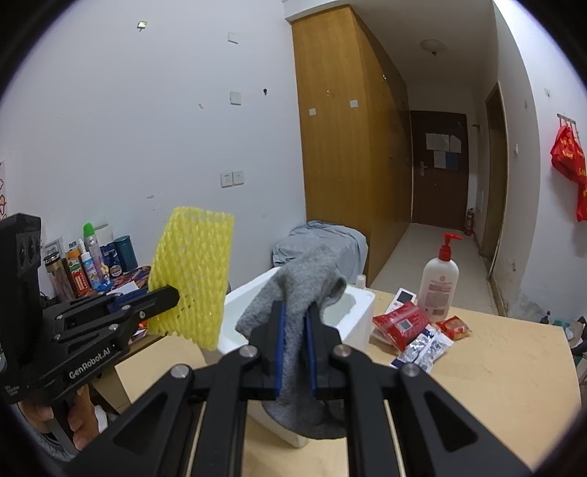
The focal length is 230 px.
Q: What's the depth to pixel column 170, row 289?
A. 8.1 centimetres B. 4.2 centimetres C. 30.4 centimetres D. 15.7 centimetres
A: D
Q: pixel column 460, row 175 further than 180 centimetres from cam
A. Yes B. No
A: A
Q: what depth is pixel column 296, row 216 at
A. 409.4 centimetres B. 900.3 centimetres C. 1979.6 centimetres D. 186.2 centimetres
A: D
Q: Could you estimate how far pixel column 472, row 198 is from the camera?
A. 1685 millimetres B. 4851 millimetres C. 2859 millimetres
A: C
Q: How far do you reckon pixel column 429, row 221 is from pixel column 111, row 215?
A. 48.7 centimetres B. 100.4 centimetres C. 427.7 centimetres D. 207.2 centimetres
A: C
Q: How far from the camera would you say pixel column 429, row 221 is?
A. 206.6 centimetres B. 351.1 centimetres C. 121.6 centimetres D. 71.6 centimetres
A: B
